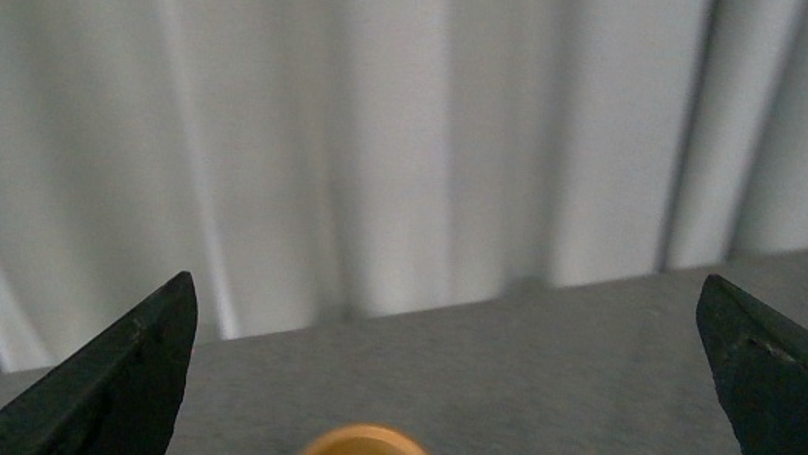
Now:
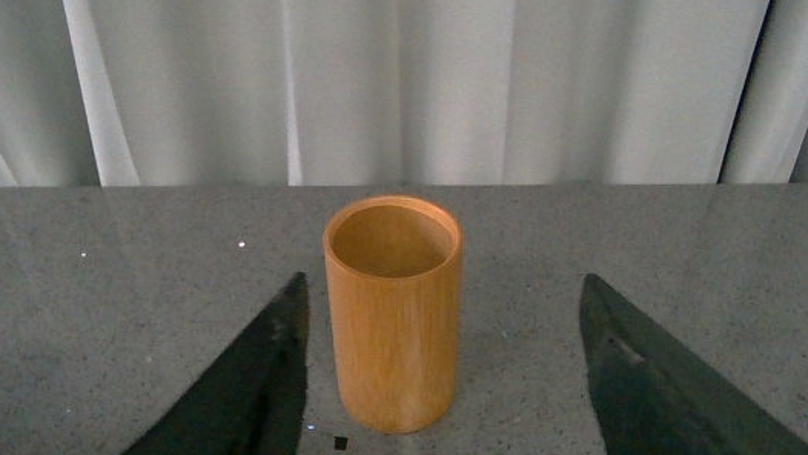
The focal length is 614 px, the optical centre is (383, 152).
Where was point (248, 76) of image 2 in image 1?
[163, 232]
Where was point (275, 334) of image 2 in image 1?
on the gripper
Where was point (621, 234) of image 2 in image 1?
[577, 354]
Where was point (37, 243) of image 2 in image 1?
out of view
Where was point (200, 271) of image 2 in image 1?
out of view
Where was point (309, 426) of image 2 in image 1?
out of view
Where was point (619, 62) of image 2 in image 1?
[554, 174]
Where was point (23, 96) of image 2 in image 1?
out of view
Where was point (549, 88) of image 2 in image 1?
[487, 210]
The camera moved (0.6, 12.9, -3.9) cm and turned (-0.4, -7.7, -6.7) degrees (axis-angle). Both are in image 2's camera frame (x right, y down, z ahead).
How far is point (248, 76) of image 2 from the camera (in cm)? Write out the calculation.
Match in image 1: (163, 232)
Lens distortion: small
With the camera's turn undone = (163, 232) rotated by (0.4, 7.7, 6.7) degrees = (245, 204)
Shift in y = 204 − 76 = 128 px
Pixels from centre = 204 − 152 = 52 px
Depth = (focal length × move down − pixels from centre × move ahead) ÷ shift = (614 × 12.9 − 52 × (-3.9)) ÷ 128 = (7920.6 − (-202.8)) ÷ 128 = 8123.4 ÷ 128 = 63.5 cm
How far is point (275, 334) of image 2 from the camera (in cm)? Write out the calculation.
Match in image 1: it moves with the camera, so can't triangulate
Estimated depth ≈ 8.8 cm
